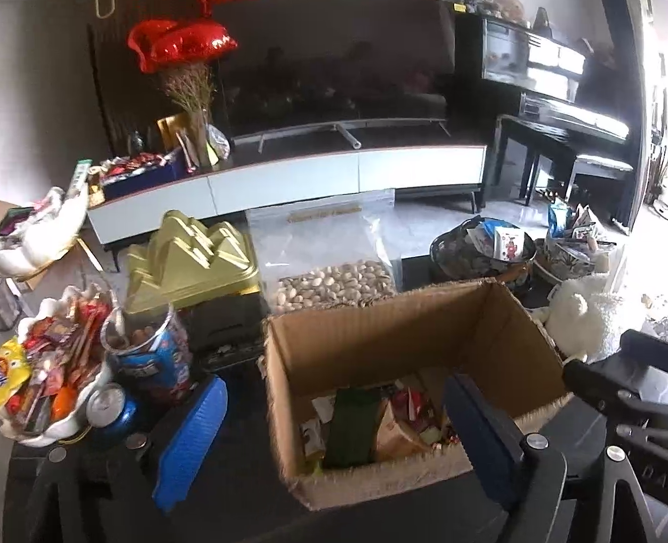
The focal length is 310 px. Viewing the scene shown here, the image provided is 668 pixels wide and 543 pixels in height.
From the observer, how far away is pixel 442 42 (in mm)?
1210

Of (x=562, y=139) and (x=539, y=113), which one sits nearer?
(x=539, y=113)

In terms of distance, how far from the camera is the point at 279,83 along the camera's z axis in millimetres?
1257

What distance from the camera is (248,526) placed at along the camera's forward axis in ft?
0.761

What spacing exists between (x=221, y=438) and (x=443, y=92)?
5.758ft

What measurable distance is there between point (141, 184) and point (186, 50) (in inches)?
23.64

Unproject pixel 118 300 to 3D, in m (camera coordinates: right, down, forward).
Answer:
(-0.306, 0.035, 0.362)

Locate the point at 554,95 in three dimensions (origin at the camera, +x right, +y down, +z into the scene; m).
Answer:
(1.338, -1.121, 1.316)

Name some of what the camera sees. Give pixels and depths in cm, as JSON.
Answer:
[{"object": "can", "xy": [110, 409], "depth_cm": 23.0}, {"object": "open cardboard box", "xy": [410, 320], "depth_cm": 30.1}, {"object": "snack tub", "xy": [153, 356], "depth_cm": 27.3}, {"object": "gold tin", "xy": [193, 260], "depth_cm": 37.4}, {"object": "dark green packet", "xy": [352, 429], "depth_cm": 28.2}]

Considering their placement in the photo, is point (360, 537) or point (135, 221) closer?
point (360, 537)

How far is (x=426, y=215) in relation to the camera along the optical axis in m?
1.500

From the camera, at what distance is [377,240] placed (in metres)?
0.456

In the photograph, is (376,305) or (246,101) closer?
(376,305)

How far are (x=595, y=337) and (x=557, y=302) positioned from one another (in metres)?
0.086

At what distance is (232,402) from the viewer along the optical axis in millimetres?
356

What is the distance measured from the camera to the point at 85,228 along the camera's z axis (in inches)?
73.38

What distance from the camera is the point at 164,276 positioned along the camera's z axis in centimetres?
36.6

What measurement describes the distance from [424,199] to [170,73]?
1.432 meters
